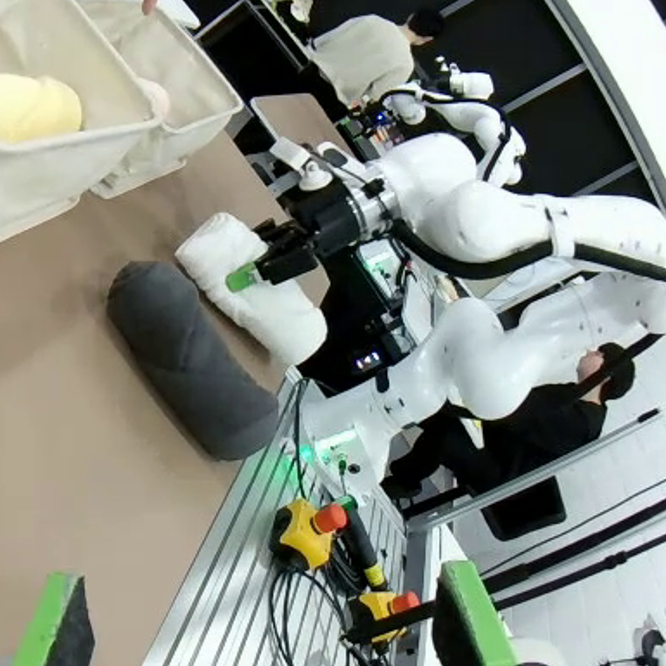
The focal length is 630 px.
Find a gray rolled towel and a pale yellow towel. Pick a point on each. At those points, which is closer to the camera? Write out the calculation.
Gray rolled towel: at (194, 358), depth ≈ 55.7 cm
Pale yellow towel: at (16, 102), depth ≈ 46.8 cm
Compare the depths: 46.8 < 55.7
Answer: pale yellow towel
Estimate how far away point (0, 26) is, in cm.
51.9
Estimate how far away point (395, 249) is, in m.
2.03
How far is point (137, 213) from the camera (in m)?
0.70
